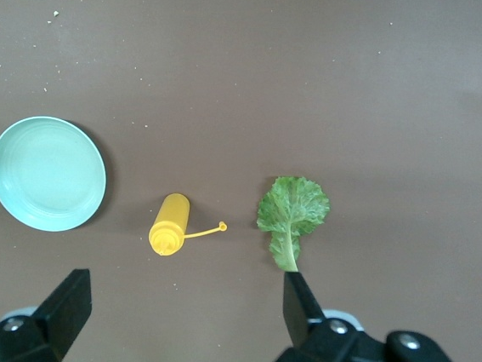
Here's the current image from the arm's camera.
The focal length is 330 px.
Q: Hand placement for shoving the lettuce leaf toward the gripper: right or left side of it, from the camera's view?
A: right
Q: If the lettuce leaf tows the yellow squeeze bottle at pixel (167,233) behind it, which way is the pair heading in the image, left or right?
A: right
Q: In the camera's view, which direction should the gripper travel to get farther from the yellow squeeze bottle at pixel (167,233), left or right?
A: right
